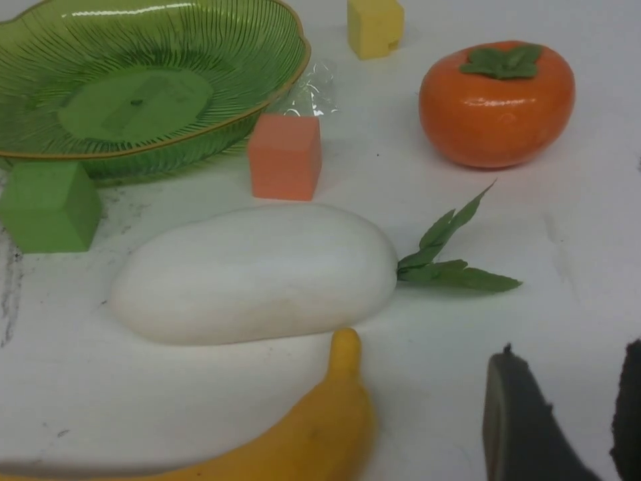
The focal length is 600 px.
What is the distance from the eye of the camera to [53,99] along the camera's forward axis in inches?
17.44

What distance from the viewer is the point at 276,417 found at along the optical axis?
0.252 metres

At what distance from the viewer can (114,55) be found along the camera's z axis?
0.478 meters

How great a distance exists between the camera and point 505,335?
277mm

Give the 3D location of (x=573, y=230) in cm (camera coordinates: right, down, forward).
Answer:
(13.8, -0.5, 32.6)

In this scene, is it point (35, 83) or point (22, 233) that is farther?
point (35, 83)

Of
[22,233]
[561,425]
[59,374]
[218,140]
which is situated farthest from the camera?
[218,140]

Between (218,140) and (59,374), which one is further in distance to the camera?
(218,140)

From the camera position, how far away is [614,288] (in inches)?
11.60

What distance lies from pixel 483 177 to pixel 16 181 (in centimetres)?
25.9

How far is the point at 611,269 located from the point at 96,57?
0.393 metres

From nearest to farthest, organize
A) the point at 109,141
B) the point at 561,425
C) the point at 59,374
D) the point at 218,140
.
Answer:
the point at 561,425
the point at 59,374
the point at 218,140
the point at 109,141

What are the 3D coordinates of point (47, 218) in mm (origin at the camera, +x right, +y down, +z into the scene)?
(-138, -11, 311)

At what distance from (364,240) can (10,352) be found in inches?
6.75

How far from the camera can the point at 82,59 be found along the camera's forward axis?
47.1 centimetres

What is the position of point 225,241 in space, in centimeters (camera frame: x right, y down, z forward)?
(-4.2, 0.0, 26.7)

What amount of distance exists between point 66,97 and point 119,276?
22.5cm

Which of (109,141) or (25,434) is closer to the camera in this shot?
(25,434)

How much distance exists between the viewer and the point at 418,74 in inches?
18.10

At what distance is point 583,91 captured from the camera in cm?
43.1

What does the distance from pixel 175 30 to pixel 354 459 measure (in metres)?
0.380

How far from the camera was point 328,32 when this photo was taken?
1.707 ft

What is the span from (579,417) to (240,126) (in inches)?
9.43
